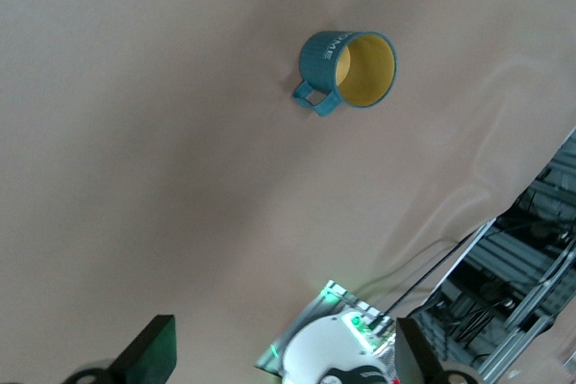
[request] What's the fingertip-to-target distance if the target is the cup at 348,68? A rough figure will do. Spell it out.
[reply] Thirty-seven centimetres
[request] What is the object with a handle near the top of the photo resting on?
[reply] The mug is lying on its side on a smooth, pale beige-pink surface.
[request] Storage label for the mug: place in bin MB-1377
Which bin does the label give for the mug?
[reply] Bin MB-1377
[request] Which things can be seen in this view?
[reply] In view are a mug, a pale surface, dark gripper fingers, a white device with green lights, some cables and a metal frame.
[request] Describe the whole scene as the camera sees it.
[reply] A teal mug with a yellow inside lies on a mostly empty, pale beige-pink surface. Dark gripper fingers reach in from the bottom edge, near a white device lit with green lights. On the right, past the edge of the surface, there is a metal frame with dark cables.
